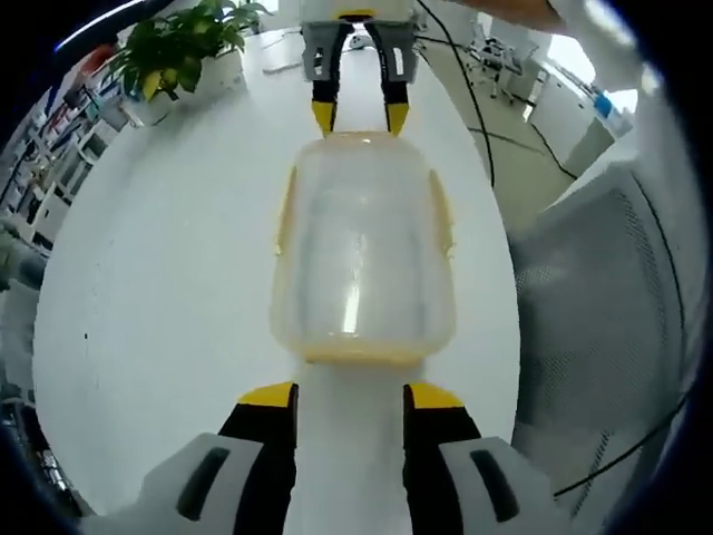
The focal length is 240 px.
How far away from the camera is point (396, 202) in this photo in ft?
0.795

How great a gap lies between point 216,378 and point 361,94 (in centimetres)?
47.9

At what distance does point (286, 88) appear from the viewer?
1.191 feet

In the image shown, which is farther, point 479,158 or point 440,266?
point 479,158

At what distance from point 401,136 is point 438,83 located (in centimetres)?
28.9

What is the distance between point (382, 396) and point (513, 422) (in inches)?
5.57

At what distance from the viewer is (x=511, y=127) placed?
5.168 feet

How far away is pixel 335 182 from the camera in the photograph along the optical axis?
25.3cm

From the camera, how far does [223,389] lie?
17.3 centimetres

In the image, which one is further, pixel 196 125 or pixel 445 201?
pixel 196 125

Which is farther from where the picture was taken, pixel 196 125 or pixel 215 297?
pixel 196 125

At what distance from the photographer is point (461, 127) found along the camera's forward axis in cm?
30.4

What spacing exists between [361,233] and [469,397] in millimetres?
186

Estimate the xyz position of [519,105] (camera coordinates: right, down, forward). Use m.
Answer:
(2.150, -2.198, 1.847)

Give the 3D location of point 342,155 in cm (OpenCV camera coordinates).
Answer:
(-1.4, -15.1, 27.1)

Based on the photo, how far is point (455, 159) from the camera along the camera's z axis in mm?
271

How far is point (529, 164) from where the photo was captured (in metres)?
1.380
